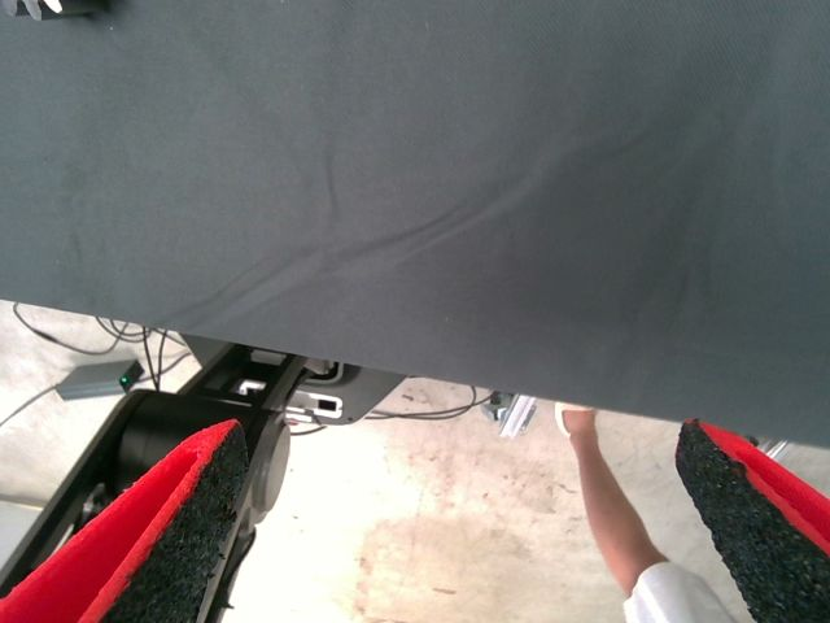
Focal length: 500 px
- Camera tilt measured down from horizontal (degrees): 57
